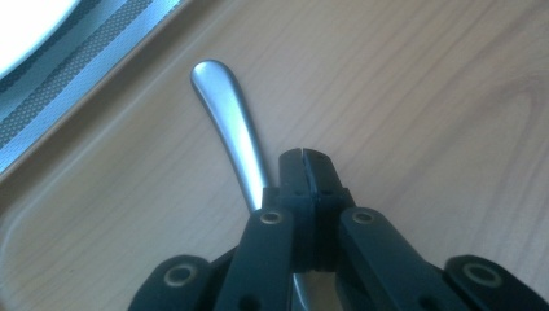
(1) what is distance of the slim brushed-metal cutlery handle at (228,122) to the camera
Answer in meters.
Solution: 0.12 meters.
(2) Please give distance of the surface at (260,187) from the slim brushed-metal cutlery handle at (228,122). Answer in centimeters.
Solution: 4 centimeters.
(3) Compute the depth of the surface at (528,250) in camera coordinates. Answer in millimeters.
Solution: 107 millimeters.
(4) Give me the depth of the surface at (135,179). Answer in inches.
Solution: 5 inches.
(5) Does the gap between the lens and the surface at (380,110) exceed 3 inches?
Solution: Yes.
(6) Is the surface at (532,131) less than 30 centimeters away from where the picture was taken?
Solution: Yes.
